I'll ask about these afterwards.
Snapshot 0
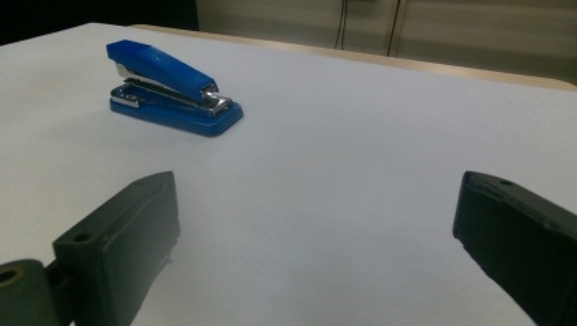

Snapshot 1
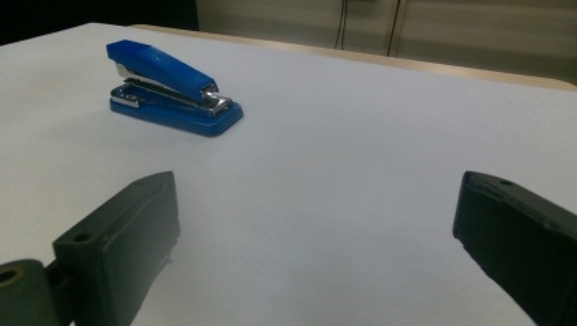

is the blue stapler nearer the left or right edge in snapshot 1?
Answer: left
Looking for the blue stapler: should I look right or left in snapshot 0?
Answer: left
